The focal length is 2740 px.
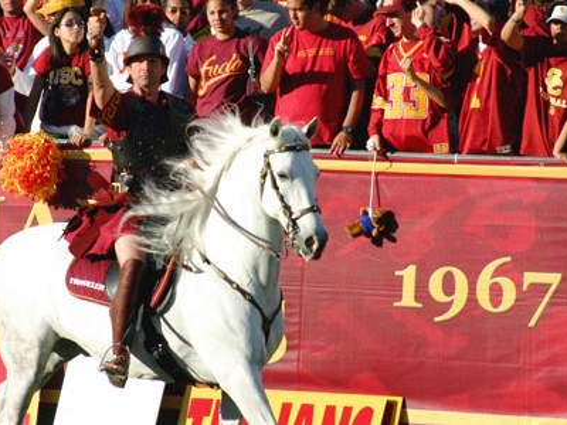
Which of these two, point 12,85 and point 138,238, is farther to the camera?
point 12,85

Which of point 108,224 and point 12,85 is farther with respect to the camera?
point 12,85

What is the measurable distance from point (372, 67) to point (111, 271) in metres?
3.87

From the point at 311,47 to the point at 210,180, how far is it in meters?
4.02

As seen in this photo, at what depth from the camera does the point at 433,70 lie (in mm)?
18364

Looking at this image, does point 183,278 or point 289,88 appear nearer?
point 183,278

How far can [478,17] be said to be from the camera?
18338 mm

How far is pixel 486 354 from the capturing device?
56.9ft

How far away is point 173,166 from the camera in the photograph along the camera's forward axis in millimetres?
15391

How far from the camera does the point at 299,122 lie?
718 inches

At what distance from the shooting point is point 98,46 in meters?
16.7

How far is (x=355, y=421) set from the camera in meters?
17.6

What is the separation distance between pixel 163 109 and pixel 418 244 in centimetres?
245

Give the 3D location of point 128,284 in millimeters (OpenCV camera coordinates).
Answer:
(-847, 391, 14934)

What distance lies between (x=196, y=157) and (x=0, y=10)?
817 centimetres

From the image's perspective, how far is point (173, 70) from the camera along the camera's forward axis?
2010 cm

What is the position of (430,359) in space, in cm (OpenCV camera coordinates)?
(94, 94, 1752)

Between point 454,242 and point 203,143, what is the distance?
291cm

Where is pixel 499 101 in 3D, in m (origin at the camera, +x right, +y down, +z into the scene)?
(1.43, -0.74, 18.15)

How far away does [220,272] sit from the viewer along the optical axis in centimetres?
1464

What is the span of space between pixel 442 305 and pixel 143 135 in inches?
110
